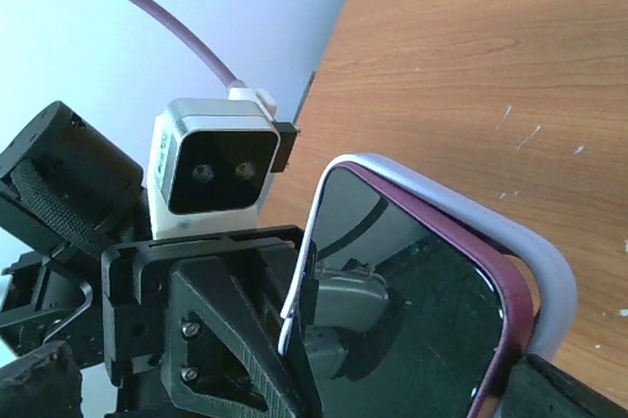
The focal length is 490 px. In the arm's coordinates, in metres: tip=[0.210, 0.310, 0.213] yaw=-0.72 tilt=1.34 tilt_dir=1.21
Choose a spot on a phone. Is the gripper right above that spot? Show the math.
Phone: at (419, 313)
Going straight down, the gripper lands at: (408, 393)
Offset right in the image ≈ 0.012 m
Offset up in the image ≈ 0.013 m
Image right, in the arm's axes = (cos(yaw), sin(yaw)) = (cos(-0.72), sin(-0.72)) = (0.752, -0.659)
Image up, in the arm's axes = (-sin(yaw), cos(yaw)) = (0.659, 0.752)
Move = offset right * image right + offset up * image up = 0.012 * (0.752, -0.659) + 0.013 * (0.659, 0.752) = (0.018, 0.002) m
Target = tip + move = (0.210, 0.310) + (0.018, 0.002) = (0.228, 0.312) m
Length of the move = sqrt(0.018^2 + 0.002^2) = 0.018 m
Lined up (within 0.02 m)? 0.018 < 0.02, so yes
